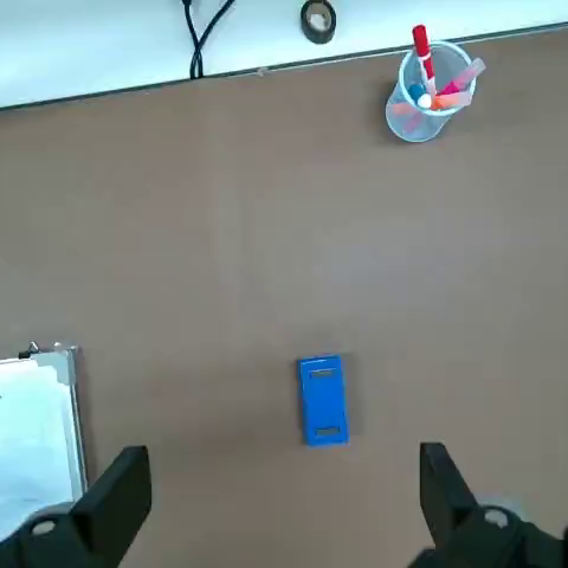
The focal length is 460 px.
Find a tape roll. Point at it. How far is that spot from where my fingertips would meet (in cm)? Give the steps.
Where the fingertips would meet: at (288, 446), depth: about 15.6 cm
Tape roll: at (318, 17), depth: about 62.3 cm
Forward = object depth - fingertip depth = 62.3 - 15.6 = 46.7 cm
Right of the fingertips: about 1.5 cm
Down from the fingertips: about -42.3 cm
Total distance = sqrt(forward^2 + right^2 + down^2) = sqrt(46.7^2 + 1.5^2 + (-42.3)^2) = 63.0 cm
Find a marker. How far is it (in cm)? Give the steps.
Position in the image: (419, 32)
Opposite edges: (417, 25), (432, 93)
Size in the image = sqrt((432 - 417)^2 + (93 - 25)^2) = 70 px
Real size: about 7.6 cm
Distance from the camera = focal length * real size / size in the image = 460 * 7.6 / 70 = 49.9 cm
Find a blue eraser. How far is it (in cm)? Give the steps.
Position in the image: (321, 373)
Opposite edges: (319, 357), (327, 444)
Size in the image = sqrt((327 - 319)^2 + (444 - 357)^2) = 87 px
Real size: about 11.0 cm
Distance from the camera = focal length * real size / size in the image = 460 * 11.0 / 87 = 58.2 cm
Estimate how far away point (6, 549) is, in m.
0.092
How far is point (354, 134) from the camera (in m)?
0.618
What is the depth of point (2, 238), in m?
0.605
